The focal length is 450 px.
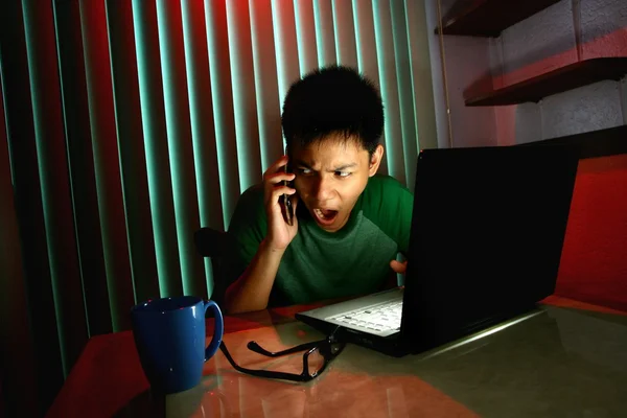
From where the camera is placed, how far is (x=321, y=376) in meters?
0.56

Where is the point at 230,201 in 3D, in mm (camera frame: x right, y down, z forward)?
(-371, -35, 1985)

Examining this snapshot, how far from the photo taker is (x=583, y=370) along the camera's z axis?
20.8 inches

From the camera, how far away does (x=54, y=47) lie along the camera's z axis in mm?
1751

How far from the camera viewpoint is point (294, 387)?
0.54 metres

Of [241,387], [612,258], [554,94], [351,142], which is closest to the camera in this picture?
[241,387]

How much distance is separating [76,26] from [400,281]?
1.80 m

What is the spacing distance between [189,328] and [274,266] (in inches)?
23.1

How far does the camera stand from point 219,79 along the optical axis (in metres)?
1.96

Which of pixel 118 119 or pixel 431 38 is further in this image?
pixel 431 38

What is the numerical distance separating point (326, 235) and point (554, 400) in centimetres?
96

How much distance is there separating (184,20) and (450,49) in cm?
126

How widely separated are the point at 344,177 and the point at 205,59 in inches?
43.2

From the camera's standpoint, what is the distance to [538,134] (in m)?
1.82

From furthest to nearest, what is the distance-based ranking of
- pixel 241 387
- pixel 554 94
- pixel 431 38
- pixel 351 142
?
pixel 431 38, pixel 554 94, pixel 351 142, pixel 241 387

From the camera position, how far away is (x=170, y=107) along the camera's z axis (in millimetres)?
1906

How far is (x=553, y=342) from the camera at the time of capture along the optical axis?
2.07 ft

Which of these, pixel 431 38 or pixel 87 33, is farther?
pixel 431 38

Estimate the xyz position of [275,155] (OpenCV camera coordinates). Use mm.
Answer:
(-174, -246, 2033)

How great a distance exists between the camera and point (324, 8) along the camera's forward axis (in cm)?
207

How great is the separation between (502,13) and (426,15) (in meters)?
0.45

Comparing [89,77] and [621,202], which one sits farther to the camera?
[89,77]

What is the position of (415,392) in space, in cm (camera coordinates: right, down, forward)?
(11, 21, 50)
